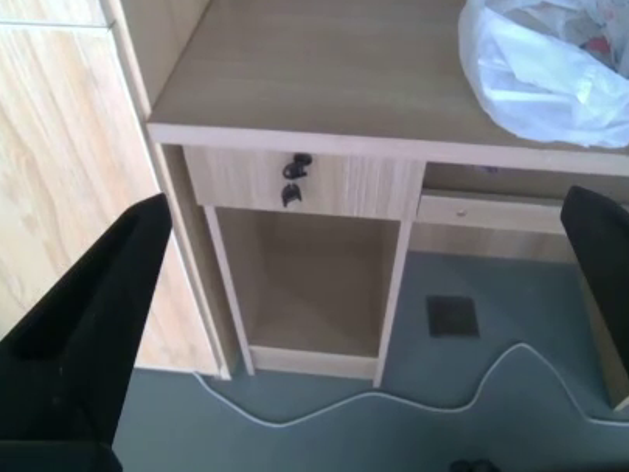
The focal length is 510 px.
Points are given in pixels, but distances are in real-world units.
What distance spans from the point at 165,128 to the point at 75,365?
505 millimetres

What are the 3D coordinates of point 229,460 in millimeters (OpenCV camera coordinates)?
(-158, 418, 948)

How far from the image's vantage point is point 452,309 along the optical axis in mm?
1135

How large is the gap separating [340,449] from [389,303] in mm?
339

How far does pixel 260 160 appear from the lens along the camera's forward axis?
0.586 metres

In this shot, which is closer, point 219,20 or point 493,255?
point 219,20

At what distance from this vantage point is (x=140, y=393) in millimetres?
1022

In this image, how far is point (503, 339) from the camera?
1.096m

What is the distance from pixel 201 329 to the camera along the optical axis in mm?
858

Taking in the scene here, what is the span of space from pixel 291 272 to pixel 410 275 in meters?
0.300

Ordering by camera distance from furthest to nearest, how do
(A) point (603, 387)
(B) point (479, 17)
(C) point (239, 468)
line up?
(A) point (603, 387)
(C) point (239, 468)
(B) point (479, 17)

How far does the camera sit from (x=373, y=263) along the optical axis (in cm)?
107.4

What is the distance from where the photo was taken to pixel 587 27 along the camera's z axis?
648 mm

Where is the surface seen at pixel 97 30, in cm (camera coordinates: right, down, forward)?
(-20.4, -19.2, 47.9)

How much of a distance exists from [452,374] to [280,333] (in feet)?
1.207

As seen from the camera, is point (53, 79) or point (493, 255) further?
point (493, 255)

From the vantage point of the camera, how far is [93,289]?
0.098 m

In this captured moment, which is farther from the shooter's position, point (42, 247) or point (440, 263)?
point (440, 263)

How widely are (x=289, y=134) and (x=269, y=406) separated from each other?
64.3cm

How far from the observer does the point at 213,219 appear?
696mm

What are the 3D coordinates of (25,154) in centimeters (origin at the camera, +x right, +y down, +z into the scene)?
(-34.0, -9.5, 60.2)

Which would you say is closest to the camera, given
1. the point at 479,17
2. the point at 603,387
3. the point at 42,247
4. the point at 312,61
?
the point at 479,17

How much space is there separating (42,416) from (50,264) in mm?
767
